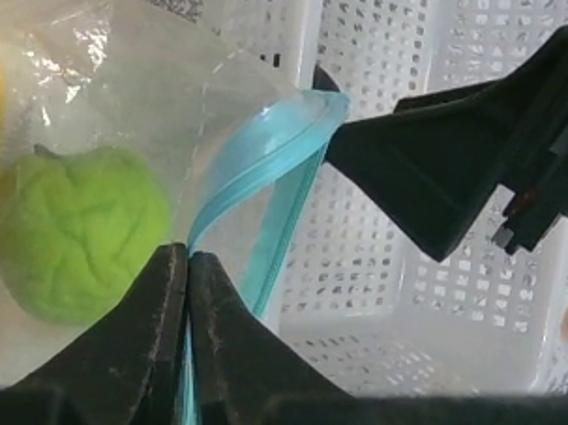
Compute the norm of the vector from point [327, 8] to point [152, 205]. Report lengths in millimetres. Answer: around 234 mm
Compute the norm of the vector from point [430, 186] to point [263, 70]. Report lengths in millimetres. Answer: around 89 mm
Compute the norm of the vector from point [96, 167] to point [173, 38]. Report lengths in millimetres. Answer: around 121 mm
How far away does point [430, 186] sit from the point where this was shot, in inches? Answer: around 12.3 in
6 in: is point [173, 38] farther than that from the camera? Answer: yep
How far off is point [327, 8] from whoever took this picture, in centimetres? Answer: around 45.0 cm
